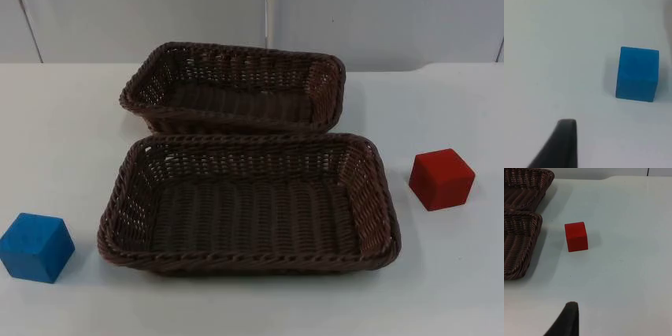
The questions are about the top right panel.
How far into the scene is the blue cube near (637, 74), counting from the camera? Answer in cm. approximately 42 centimetres
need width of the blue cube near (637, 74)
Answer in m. approximately 0.05 metres
